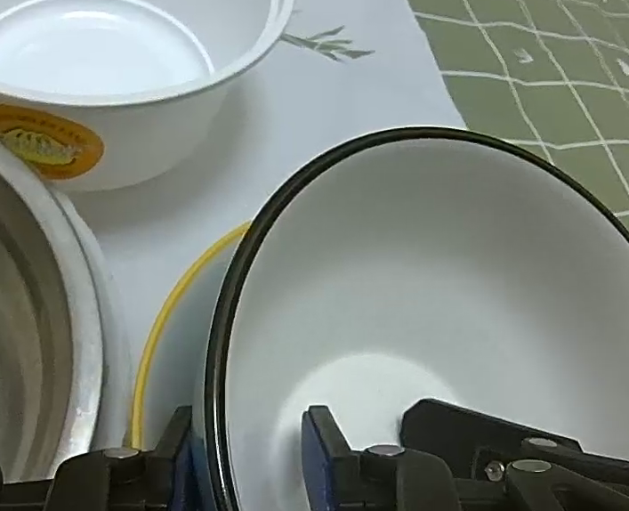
<question>i need the depth for the point at column 165, row 8
I need it in centimetres.</question>
<answer>30.2</answer>
<question>Estimate the distance between the camera and the point at column 12, row 165. I need it in centimetres.</question>
<answer>18.3</answer>
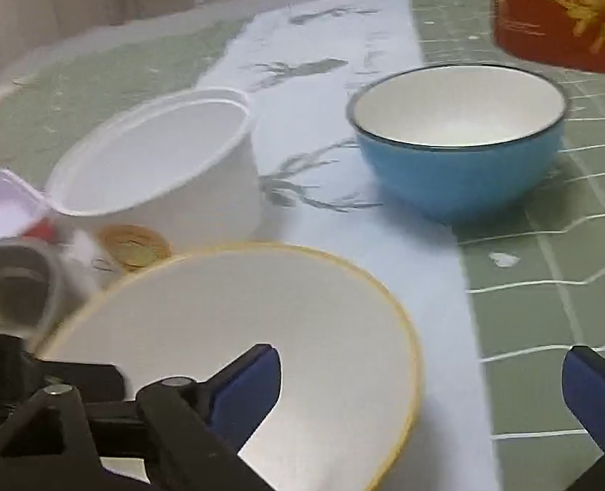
<question>i need the depth for the point at column 351, row 350
I need it in centimetres.</question>
<answer>19.7</answer>
<question>Estimate the distance between the camera and the point at column 41, row 245. I need it in centimetres.</question>
<answer>31.0</answer>
